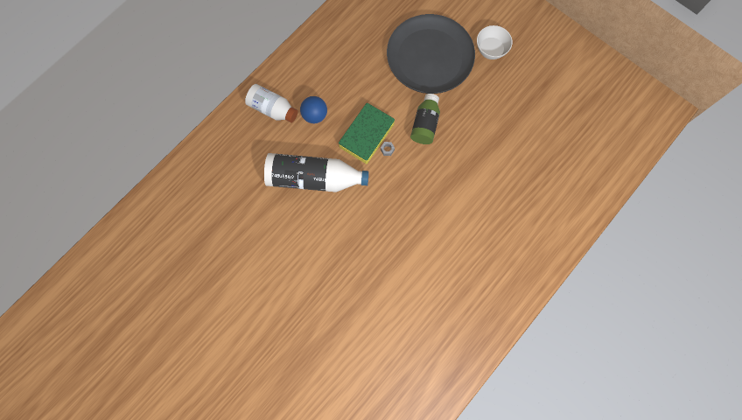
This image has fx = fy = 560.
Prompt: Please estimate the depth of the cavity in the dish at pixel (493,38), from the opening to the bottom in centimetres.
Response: Around 2.8 cm

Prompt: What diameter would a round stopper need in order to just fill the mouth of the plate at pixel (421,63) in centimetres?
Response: Around 18.9 cm

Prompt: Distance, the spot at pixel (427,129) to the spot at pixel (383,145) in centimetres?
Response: Around 9.6 cm

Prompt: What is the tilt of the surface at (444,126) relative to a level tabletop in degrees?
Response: Around 0 degrees

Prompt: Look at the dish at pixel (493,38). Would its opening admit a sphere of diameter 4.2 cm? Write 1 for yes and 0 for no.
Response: 1

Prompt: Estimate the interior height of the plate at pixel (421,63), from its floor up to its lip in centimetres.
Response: Around 1.9 cm

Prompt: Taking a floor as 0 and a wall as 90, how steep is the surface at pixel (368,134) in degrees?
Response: Around 0 degrees

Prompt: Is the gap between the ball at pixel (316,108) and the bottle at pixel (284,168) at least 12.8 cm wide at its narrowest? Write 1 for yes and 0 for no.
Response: 0

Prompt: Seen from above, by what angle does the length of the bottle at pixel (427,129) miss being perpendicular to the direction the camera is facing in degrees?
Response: Around 75 degrees

